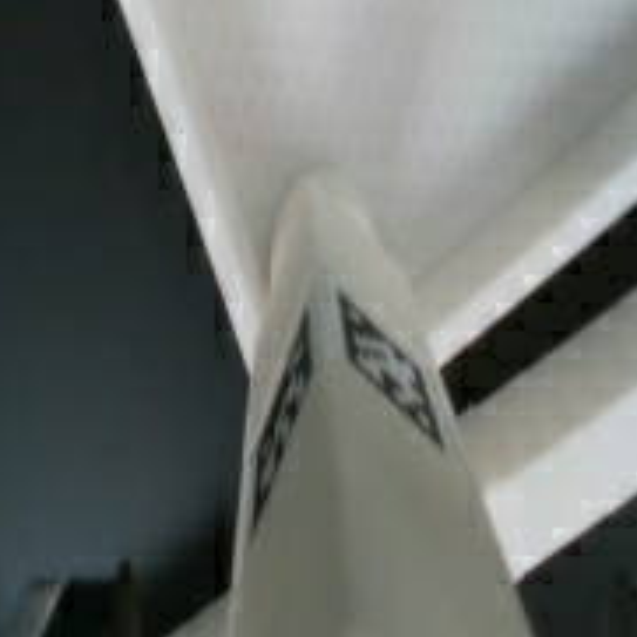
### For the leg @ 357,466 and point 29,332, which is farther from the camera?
Point 29,332 lies farther out.

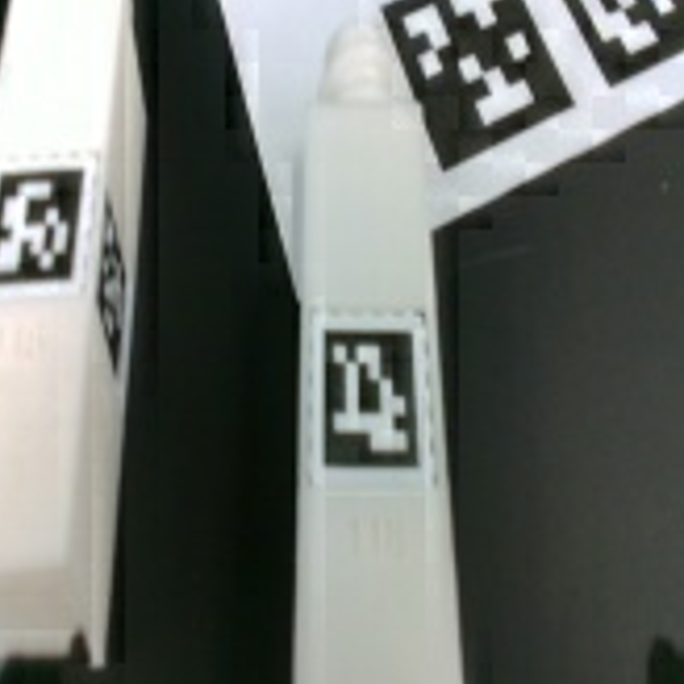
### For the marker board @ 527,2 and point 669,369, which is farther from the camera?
The marker board @ 527,2 lies farther out.

